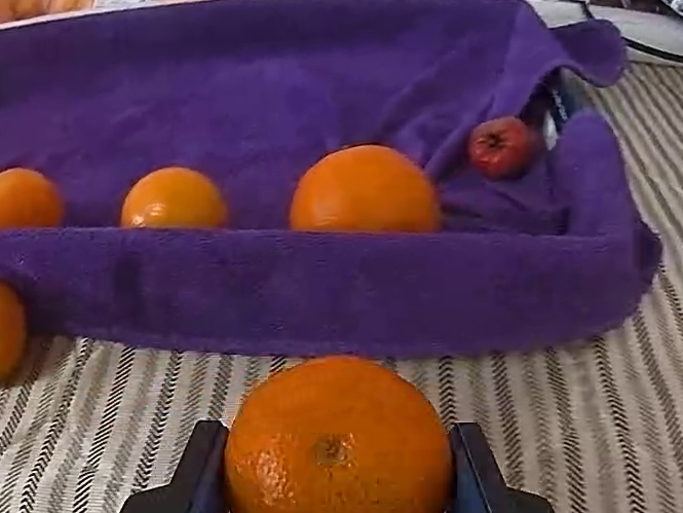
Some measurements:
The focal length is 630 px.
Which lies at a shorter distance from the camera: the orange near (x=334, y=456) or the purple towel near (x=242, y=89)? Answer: orange
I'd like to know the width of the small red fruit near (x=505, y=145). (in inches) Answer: 0.9
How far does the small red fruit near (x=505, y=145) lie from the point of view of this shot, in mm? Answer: 217
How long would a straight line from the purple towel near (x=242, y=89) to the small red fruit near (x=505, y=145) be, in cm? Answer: 14.2
